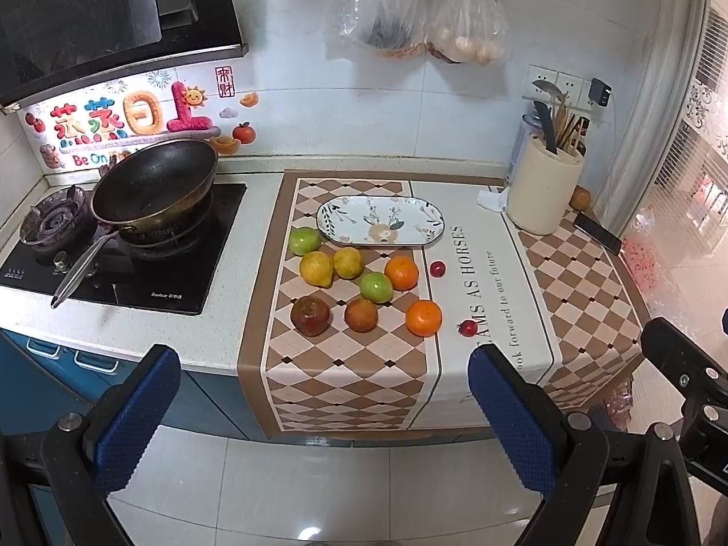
Along the camera's viewing axis, the checked cloth is twenty-one inches out.
The distance from the dark red fruit at column 311, row 315 to the checked cloth at column 348, row 369 is four inches.
